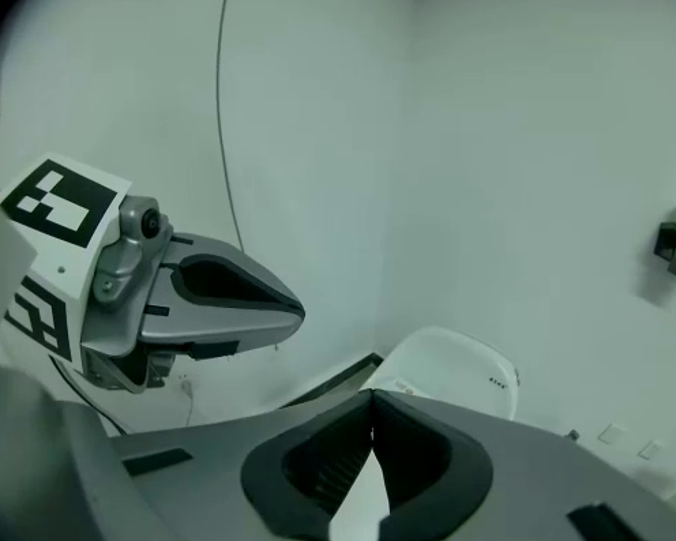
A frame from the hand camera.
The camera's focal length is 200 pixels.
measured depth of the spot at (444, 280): 77.0 cm
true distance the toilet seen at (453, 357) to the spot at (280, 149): 78.2 cm
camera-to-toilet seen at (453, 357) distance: 48.0 cm
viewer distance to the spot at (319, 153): 65.1 cm
